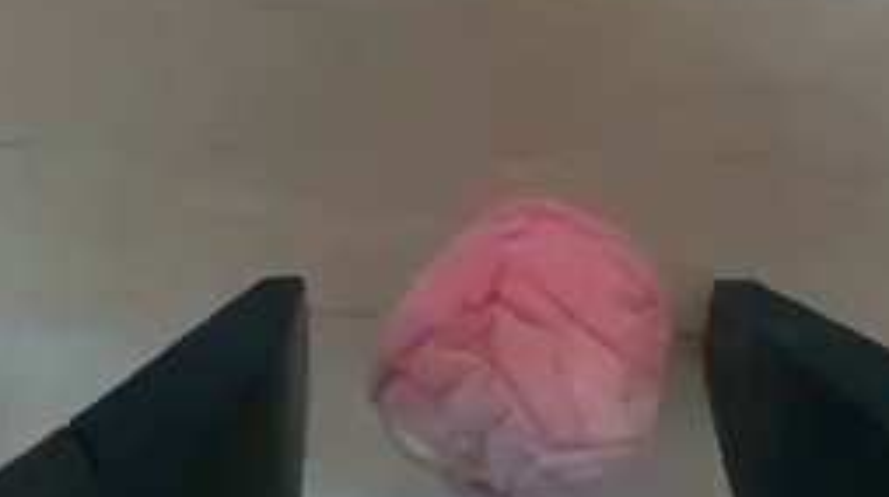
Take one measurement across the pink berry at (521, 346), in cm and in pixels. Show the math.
True size ≈ 2.3 cm
Edges: (415, 282), (652, 424)
Size in pixels = √((652 - 415)² + (424 - 282)²) = 276 px
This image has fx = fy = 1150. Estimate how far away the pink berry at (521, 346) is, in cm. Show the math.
Distance from the camera = focal length × true size / size in pixels = 1150 × 2.3 / 276 = 9.6 cm
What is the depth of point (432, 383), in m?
0.092
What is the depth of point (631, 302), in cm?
9.8
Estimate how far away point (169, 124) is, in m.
0.116
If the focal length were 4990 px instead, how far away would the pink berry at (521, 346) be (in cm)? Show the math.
Distance from the camera = focal length × true size / size in pixels = 4990 × 2.3 / 276 = 41.6 cm
